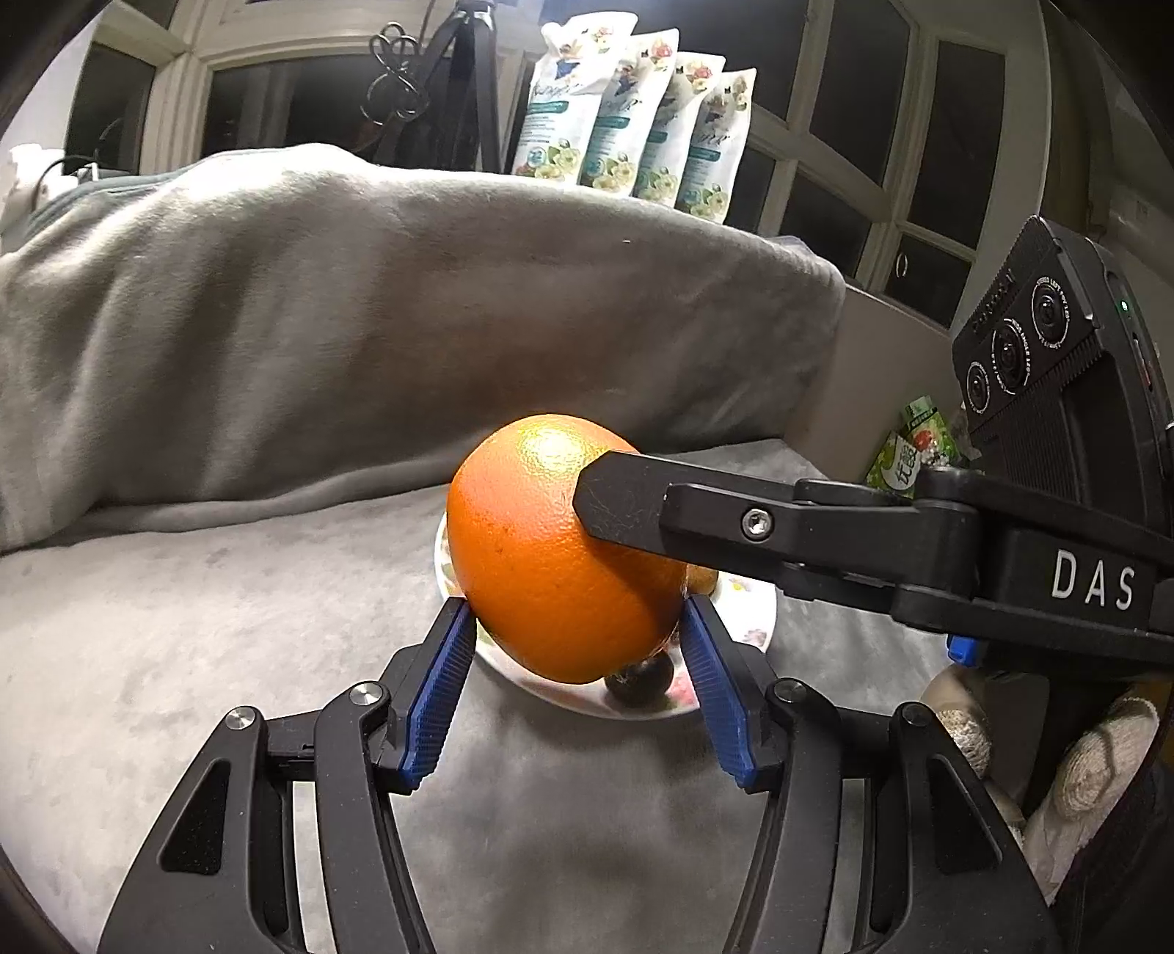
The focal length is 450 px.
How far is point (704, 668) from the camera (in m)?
0.094
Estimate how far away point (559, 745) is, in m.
0.167
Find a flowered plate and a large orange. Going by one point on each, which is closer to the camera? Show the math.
Flowered plate: pixel (743, 604), depth ~ 22.2 cm
Large orange: pixel (577, 607), depth ~ 9.7 cm
Comparison: 9.7 < 22.2
Closer: large orange
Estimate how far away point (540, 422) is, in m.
0.119
